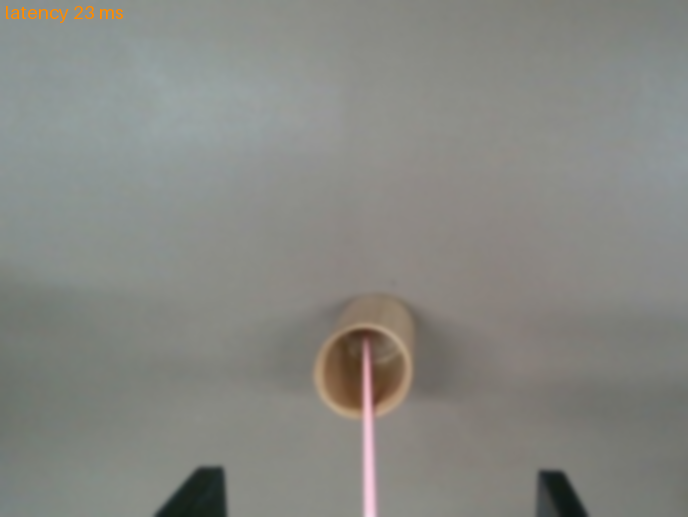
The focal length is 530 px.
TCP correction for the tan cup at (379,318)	left: 2.2 centimeters / up: 0.2 centimeters
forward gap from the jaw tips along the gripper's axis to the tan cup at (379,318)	28.8 centimeters
